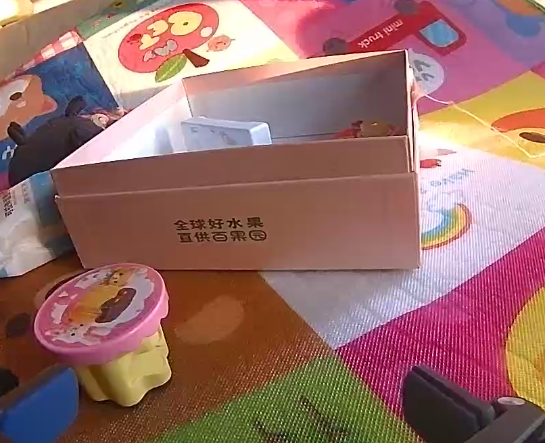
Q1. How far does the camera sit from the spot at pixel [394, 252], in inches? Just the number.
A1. 9.3

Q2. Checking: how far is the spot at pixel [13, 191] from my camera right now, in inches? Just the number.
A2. 12.8

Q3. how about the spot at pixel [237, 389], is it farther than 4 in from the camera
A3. Yes.

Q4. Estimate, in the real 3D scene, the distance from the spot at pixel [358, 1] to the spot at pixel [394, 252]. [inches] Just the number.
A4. 16.7

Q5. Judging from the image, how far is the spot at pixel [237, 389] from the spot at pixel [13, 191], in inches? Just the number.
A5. 9.2

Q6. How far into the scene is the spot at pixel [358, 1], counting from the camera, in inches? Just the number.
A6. 21.8

